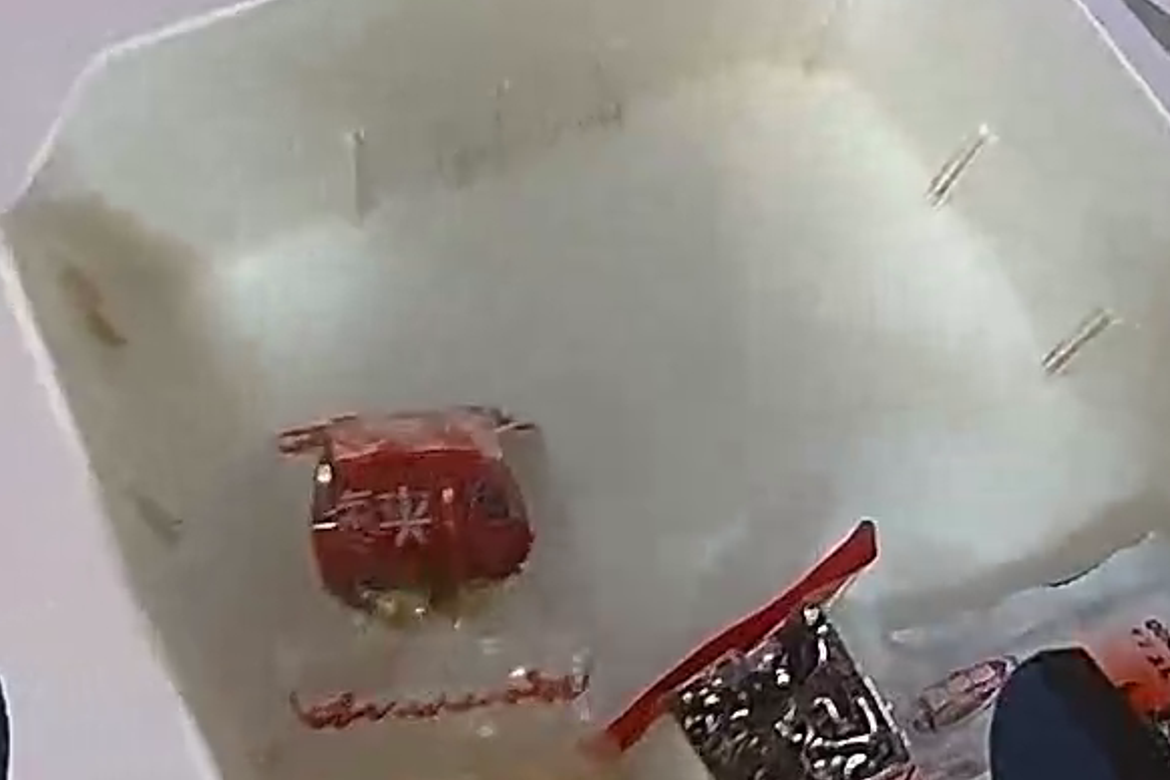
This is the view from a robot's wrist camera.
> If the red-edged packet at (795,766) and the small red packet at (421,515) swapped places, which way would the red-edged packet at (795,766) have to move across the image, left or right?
left
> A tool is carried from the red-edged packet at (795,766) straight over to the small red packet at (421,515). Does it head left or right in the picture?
left
